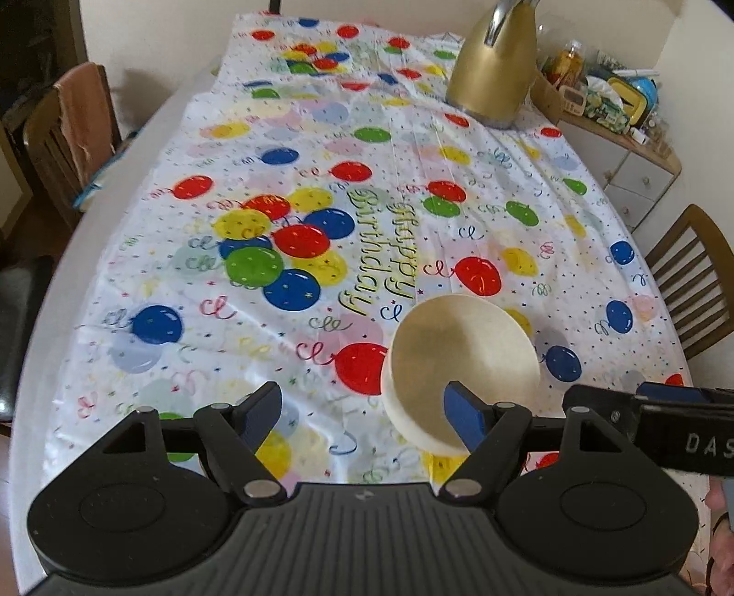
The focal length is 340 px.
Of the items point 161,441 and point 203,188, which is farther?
point 203,188

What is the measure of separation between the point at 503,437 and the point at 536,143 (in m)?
0.629

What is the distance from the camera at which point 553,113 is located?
0.627 m

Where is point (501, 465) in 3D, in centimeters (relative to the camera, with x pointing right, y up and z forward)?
(3.1, -3.6, 6.7)

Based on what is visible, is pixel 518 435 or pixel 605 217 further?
pixel 605 217

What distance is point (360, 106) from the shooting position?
0.469 meters

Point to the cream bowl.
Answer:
(464, 362)

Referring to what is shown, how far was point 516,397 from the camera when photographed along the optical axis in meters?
0.222

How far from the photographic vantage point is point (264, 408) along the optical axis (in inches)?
4.67

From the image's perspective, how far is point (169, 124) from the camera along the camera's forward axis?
414 millimetres

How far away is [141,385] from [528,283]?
379mm

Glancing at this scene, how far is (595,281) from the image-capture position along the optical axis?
0.359 metres

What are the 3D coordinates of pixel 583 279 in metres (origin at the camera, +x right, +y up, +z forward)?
(0.269, 0.031, 0.356)

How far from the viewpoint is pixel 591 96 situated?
612mm

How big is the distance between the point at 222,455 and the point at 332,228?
29.0cm

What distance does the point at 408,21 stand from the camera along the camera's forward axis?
679 mm

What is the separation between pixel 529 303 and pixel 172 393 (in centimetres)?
33.7

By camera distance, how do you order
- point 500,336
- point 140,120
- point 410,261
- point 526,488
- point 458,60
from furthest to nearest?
1. point 140,120
2. point 458,60
3. point 410,261
4. point 500,336
5. point 526,488
